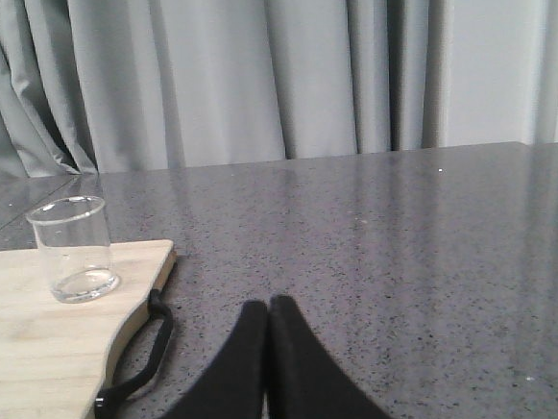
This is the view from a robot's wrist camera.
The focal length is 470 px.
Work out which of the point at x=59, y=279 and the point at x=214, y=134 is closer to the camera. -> The point at x=59, y=279.
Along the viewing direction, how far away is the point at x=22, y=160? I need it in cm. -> 72.6 cm.
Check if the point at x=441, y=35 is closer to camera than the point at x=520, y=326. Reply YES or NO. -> NO.
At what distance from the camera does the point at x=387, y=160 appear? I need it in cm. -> 68.5 cm.
